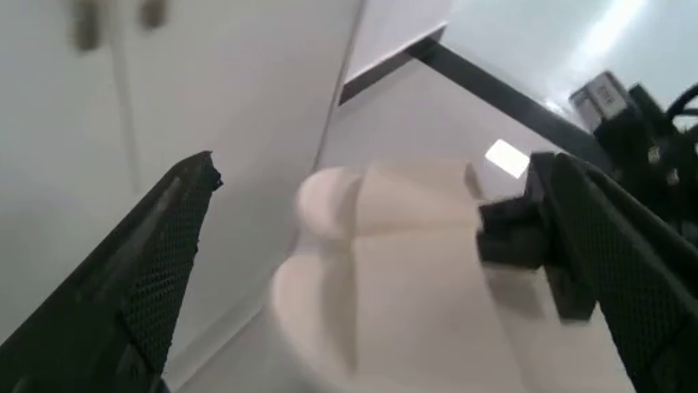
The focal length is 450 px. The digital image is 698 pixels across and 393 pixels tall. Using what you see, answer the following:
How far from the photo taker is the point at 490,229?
293 mm

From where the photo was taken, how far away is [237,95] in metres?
0.411

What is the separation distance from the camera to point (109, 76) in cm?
28.2

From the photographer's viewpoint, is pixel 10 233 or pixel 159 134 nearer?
pixel 10 233

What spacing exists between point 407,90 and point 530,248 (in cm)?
147.8

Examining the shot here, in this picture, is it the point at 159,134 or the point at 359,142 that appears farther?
the point at 359,142

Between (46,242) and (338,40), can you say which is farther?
(338,40)

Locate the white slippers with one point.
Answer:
(391, 290)

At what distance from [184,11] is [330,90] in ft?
0.902

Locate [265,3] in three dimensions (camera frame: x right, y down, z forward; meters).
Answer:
(-0.074, -0.170, 0.389)

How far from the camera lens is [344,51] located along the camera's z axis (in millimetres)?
552

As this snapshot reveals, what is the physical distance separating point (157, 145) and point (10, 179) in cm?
10.9

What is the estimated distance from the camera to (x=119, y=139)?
0.314 meters

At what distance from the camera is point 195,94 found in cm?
36.0

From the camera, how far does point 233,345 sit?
78.2cm

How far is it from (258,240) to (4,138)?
380mm

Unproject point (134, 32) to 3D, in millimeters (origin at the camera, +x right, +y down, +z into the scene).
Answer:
(-139, -106, 284)

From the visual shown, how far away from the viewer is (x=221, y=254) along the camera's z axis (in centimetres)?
53.5
